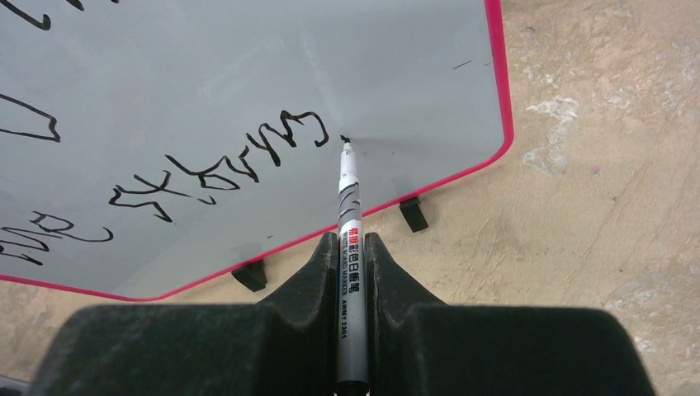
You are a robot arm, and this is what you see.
Q: Find which of point column 113, row 107 and point column 365, row 267 lies farther from the camera. Format: JSON
A: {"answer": "point column 113, row 107"}
Q: Point column 669, row 242 closer than the grey marker near column 349, row 190? Format: JSON
A: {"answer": false}
Q: I want to know how far point column 354, row 239 is from the camera. [cm] Roughly is fine. Format: JSON
A: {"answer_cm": 13}
